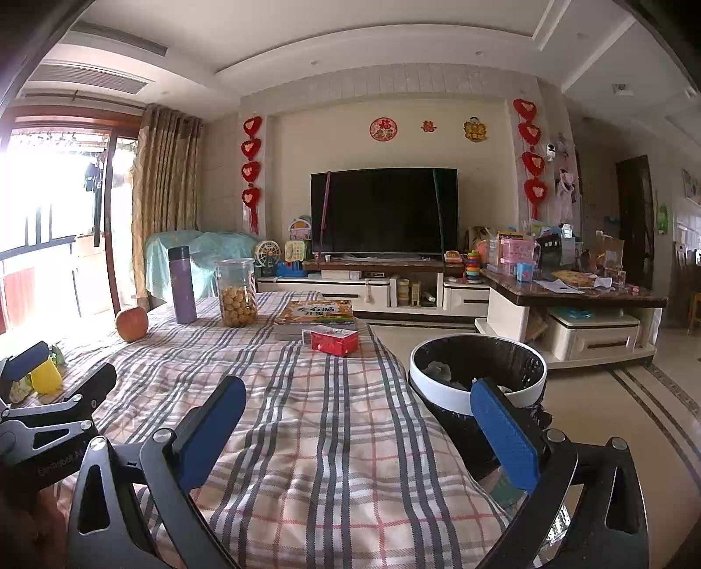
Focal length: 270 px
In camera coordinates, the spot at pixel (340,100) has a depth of 1.90 m.
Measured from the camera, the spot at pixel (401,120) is 1.90 m away.
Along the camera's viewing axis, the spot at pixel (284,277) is 2.11 m out.
